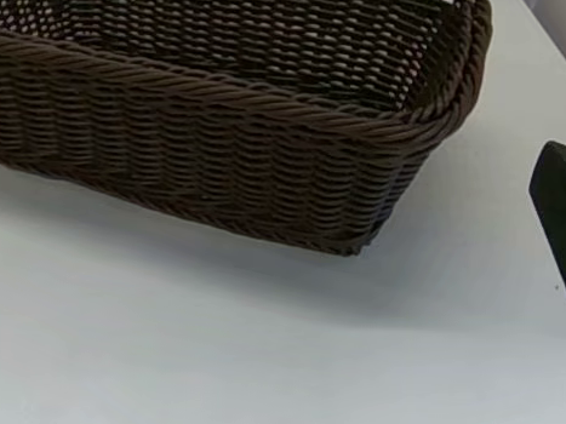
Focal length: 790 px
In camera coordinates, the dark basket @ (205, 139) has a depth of 35.9cm.
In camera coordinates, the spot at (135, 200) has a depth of 41.0cm.
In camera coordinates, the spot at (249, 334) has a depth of 34.9cm.
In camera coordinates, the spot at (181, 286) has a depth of 36.8cm.
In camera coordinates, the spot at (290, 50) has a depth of 50.0cm.
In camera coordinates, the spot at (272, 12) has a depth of 49.1cm.
